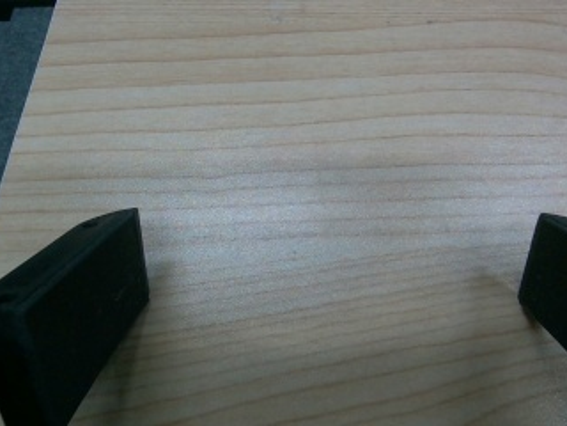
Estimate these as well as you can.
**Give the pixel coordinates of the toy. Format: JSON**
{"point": null}

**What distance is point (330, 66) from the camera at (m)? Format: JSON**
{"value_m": 0.128}

